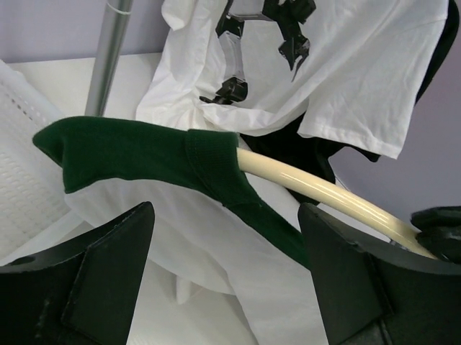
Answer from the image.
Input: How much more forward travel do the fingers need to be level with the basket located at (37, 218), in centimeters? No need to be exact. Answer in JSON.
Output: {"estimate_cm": 11}
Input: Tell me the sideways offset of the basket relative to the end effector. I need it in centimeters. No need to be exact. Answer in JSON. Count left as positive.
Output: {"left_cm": 25}
